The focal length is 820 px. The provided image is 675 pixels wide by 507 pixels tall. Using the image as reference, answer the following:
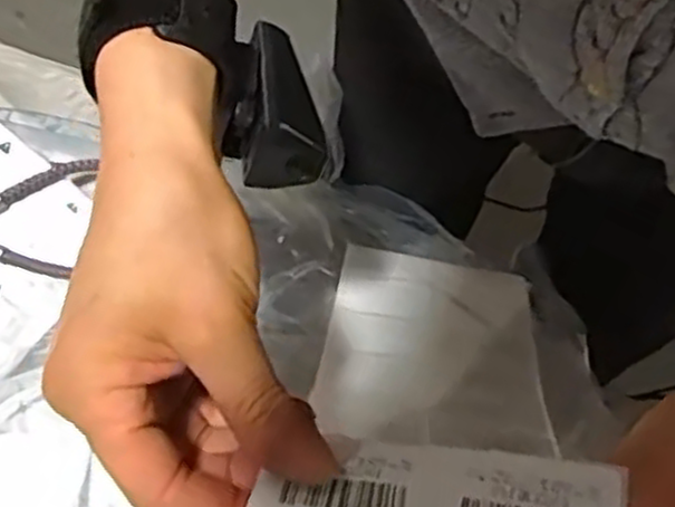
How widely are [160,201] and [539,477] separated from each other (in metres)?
0.13

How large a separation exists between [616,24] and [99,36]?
0.527 feet

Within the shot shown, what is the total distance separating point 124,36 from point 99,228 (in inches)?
2.61

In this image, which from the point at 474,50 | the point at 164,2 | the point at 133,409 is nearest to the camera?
the point at 133,409

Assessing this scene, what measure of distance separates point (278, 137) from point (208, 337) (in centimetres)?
9.0

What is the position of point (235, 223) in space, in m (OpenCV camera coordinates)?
(-0.031, -0.009, 0.249)

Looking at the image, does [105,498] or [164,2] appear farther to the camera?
[105,498]

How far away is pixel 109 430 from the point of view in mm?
232

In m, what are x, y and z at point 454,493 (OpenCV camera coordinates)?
(0.033, 0.068, 0.240)

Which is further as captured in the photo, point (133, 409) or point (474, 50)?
point (474, 50)

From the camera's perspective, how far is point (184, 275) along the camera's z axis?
0.779 ft

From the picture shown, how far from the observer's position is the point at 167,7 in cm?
27.0

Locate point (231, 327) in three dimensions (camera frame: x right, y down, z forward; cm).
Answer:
(-3.2, 2.2, 24.3)

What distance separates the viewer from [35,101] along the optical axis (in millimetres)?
1253

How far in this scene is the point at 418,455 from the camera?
25.0 centimetres

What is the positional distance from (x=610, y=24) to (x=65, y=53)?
123.0 cm

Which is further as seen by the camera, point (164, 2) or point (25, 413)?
point (25, 413)

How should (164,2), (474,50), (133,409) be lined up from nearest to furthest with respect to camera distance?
(133,409) → (164,2) → (474,50)

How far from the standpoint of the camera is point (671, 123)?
291mm

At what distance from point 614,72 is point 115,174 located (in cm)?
15.5

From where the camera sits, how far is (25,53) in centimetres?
126.4

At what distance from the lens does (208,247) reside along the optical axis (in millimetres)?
242

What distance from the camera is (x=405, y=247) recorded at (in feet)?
1.87
